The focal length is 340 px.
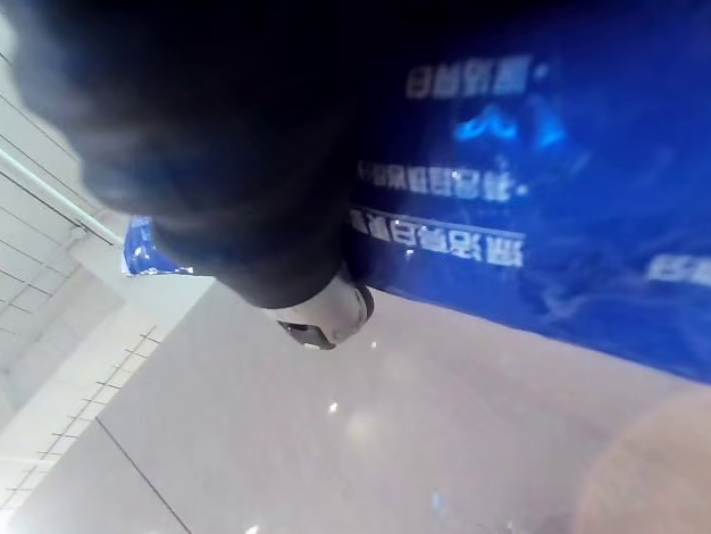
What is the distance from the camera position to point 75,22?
0.136 ft

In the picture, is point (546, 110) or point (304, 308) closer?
point (546, 110)

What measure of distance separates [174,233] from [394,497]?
816 mm

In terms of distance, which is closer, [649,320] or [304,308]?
[649,320]

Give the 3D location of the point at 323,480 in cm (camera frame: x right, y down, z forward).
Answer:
(-6.9, 45.0, 71.1)

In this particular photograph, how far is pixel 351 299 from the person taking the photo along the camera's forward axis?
0.09 meters

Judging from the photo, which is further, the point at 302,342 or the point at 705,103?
the point at 302,342

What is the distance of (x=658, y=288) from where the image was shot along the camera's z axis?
4.4cm

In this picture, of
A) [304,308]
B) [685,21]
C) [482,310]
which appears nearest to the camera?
[685,21]

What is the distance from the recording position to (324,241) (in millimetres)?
74

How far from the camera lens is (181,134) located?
4.9cm

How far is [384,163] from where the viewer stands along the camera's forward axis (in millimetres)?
63

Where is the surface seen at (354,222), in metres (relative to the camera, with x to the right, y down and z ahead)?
(0.000, -0.010, 0.076)

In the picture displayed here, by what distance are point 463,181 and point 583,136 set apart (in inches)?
0.60

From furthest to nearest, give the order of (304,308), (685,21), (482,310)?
1. (304,308)
2. (482,310)
3. (685,21)

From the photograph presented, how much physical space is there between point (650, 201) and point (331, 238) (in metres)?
0.05

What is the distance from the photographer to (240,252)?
0.07 meters

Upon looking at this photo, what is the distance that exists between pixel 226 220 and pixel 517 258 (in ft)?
0.16

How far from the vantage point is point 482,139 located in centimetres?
4.9

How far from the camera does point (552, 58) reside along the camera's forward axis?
4.2cm

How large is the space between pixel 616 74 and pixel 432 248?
34 millimetres

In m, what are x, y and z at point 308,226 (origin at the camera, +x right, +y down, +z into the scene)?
(-0.009, -0.008, 0.069)

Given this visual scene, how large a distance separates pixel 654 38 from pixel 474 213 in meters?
0.03
